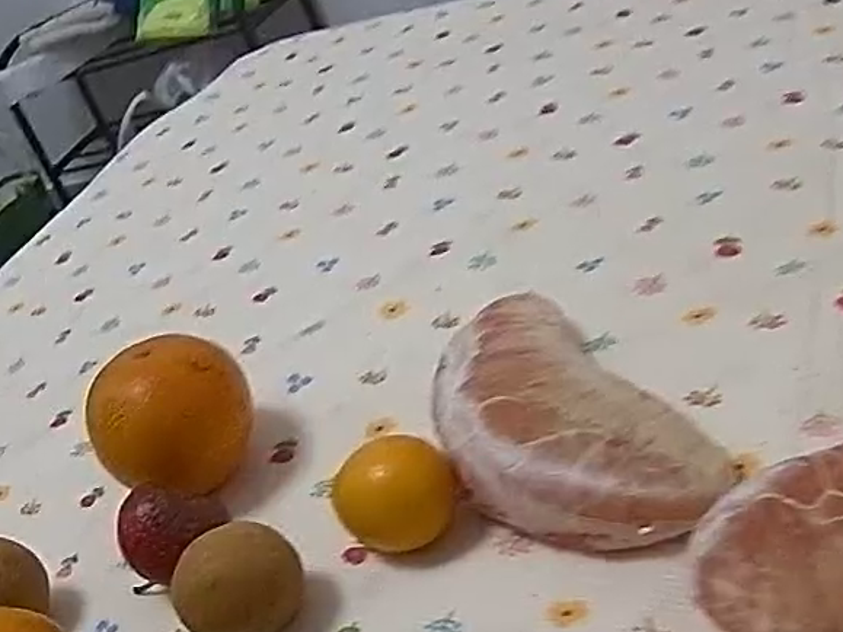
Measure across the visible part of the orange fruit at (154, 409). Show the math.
True size ≈ 4.0 cm
Edge pixels: (86, 401), (251, 422)
Size in the image = √((251 - 86)² + (422 - 401)²) = 166 px
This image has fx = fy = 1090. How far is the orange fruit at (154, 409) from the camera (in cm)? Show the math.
Depth = focal length × true size / size in the image = 1090 × 4.0 / 166 = 26.3 cm
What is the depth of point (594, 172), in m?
0.323
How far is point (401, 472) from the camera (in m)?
0.219
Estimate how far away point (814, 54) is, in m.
0.337
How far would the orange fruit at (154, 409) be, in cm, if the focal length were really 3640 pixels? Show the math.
Depth = focal length × true size / size in the image = 3640 × 4.0 / 166 = 87.7 cm
